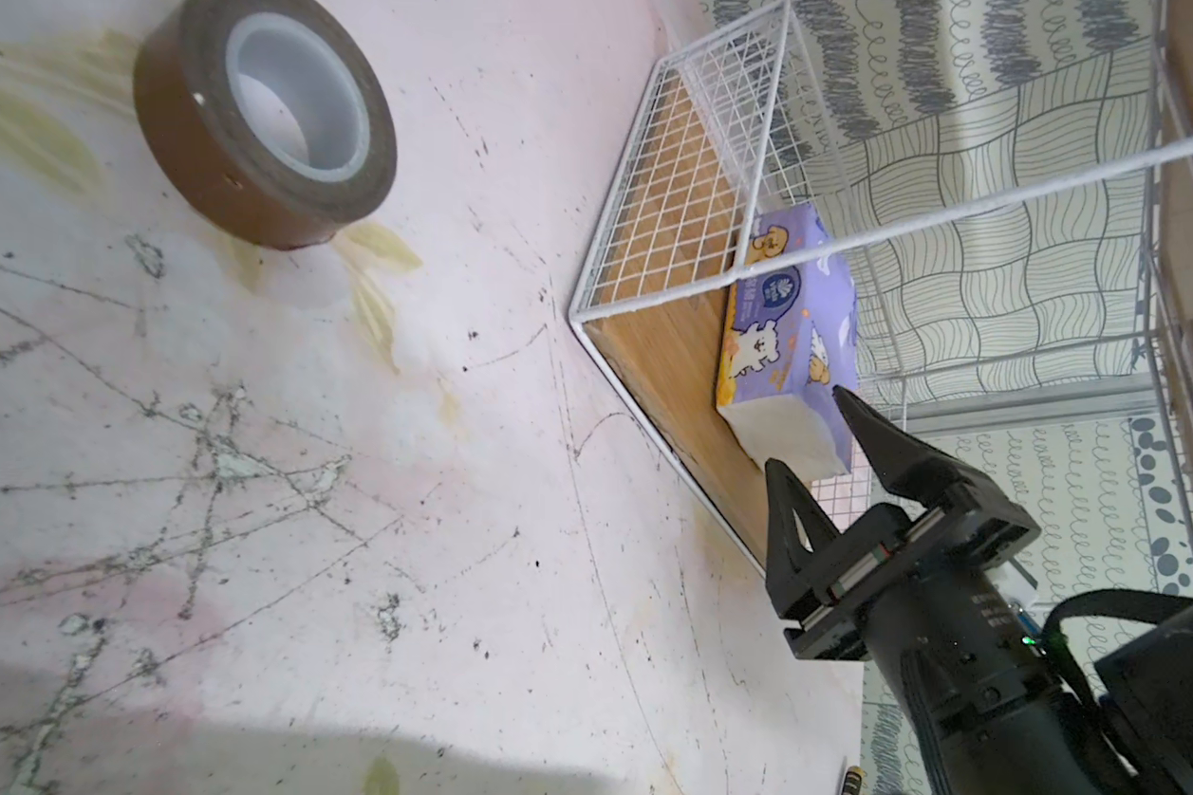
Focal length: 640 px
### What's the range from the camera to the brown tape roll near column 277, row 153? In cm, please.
I'd say 15.7cm.

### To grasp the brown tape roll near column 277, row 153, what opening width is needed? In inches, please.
I'd say 2.3in.

